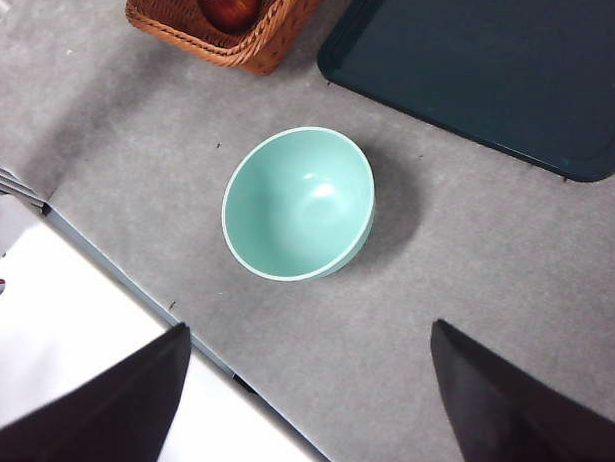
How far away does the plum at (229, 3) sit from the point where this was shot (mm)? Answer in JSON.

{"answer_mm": 443}

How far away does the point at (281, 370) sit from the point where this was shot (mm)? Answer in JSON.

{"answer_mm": 351}

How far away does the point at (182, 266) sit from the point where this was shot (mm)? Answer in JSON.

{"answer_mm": 417}

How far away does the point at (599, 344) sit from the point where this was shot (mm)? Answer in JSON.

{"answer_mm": 280}

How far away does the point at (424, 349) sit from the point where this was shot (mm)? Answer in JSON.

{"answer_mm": 317}

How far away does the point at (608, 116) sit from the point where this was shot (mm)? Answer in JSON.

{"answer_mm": 316}

